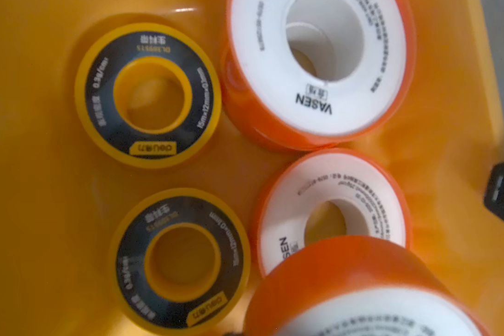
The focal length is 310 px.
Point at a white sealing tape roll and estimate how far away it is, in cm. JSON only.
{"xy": [333, 175], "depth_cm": 13.0}
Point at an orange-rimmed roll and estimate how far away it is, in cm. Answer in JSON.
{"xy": [321, 27], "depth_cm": 12.1}
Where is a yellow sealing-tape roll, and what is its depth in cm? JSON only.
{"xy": [179, 247], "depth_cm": 12.9}
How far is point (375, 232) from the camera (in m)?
0.134
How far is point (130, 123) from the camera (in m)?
0.116
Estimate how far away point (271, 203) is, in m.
0.128
